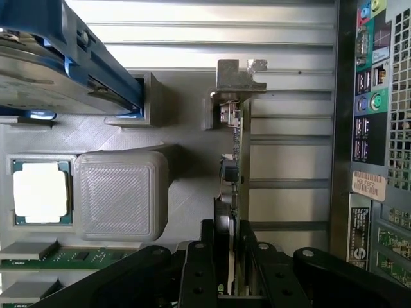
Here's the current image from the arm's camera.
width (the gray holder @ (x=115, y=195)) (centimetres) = 3
